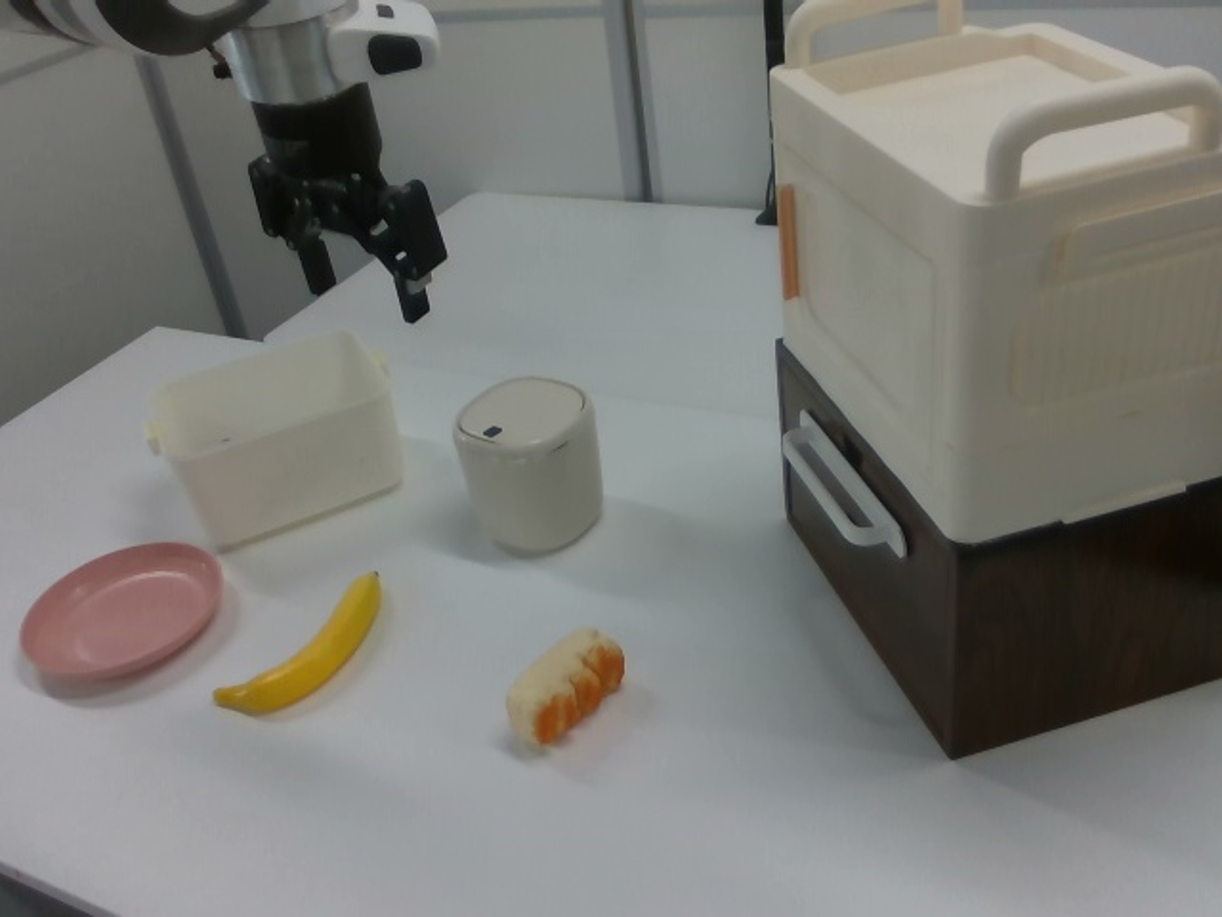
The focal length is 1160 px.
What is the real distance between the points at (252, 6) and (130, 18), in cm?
7.2
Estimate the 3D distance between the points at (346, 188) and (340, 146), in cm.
3.7
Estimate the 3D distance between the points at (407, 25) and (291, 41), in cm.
7.2
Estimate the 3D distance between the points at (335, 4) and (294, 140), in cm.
8.7
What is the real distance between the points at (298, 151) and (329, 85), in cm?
5.1
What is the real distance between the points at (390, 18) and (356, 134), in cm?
7.5
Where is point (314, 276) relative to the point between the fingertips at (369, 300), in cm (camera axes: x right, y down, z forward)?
-4.2, -1.9, 0.5
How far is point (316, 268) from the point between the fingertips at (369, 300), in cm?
4.8
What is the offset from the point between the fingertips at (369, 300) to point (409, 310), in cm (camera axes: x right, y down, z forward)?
3.6, 1.2, -3.6
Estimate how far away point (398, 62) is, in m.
0.719
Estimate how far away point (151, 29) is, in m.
0.604
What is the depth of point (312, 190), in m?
0.790
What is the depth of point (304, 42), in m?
0.689
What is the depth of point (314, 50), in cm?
69.4
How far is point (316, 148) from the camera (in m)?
0.735
